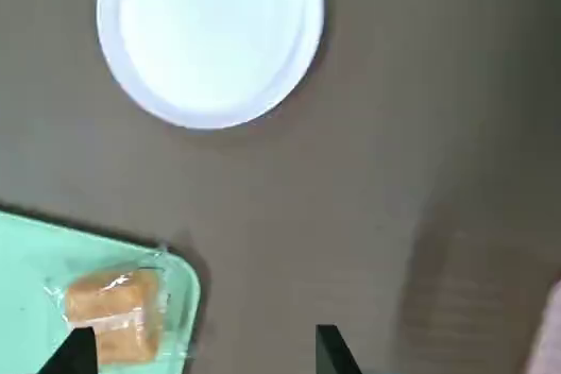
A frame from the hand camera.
on the wrist cam picture how far up or down is the white plate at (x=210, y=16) from where the fingers aim
A. 7 in up
B. 7 in down
A
Compute the distance along the gripper's forward axis from the finger tips to the white plate.
A. 8 in
B. 4 in
C. 1 in
D. 2 in
A
